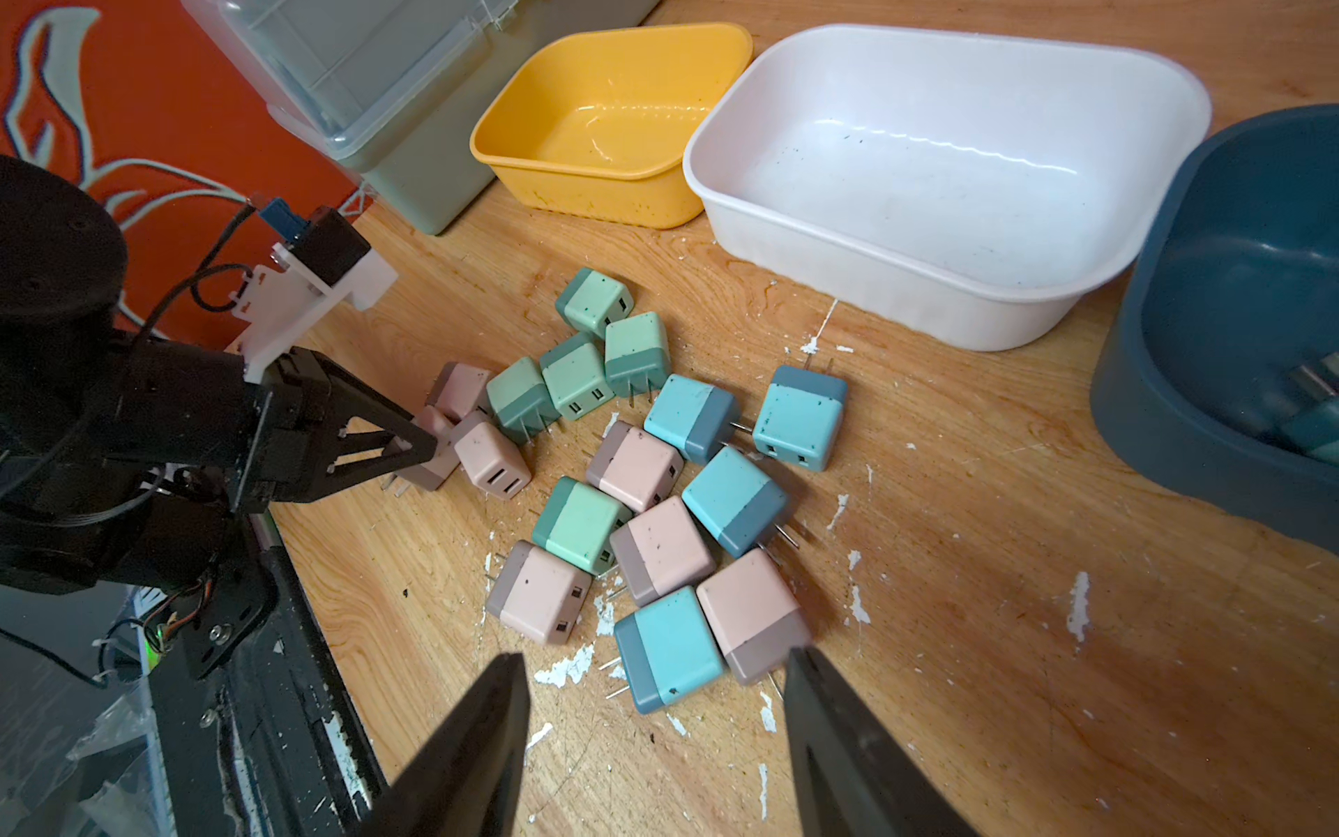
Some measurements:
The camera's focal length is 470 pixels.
- What's the depth of the light blue plug at (671, 646) in this frame?
- That's 22.8 cm.
- Before the grasp: does the light blue plug at (671, 646) fit within a 3 cm grip aperture? Answer yes or no.
- no
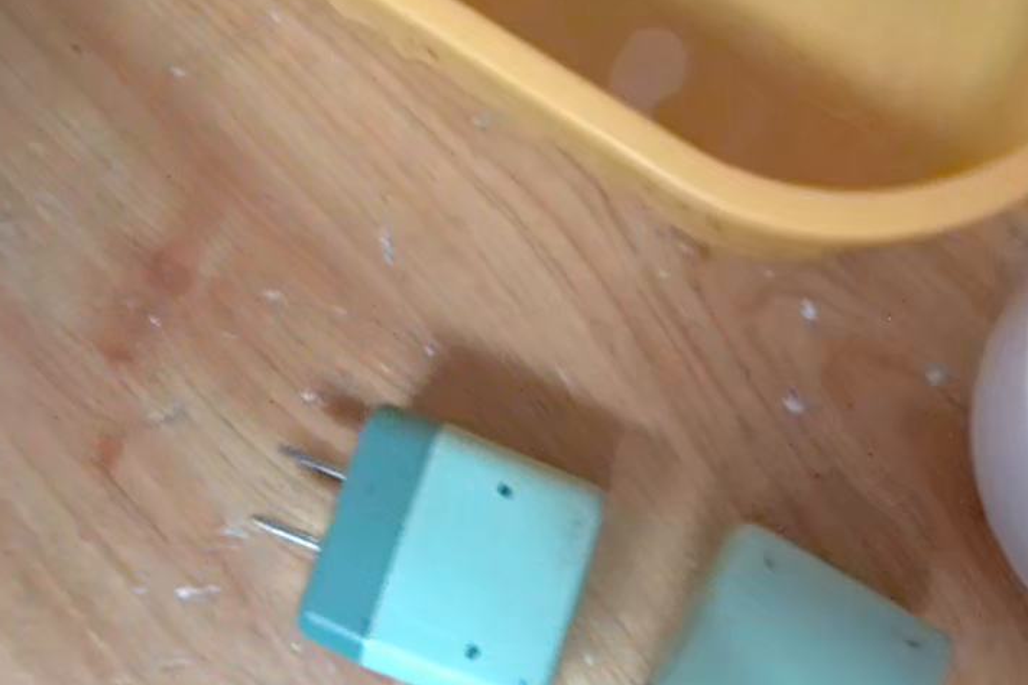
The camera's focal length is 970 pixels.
- What's the depth of the mint green plug at (454, 565) in this frame?
- That's 16.7 cm.
- Before the grasp: does the mint green plug at (454, 565) fit within a 2 cm grip aperture? Answer yes or no.
- no
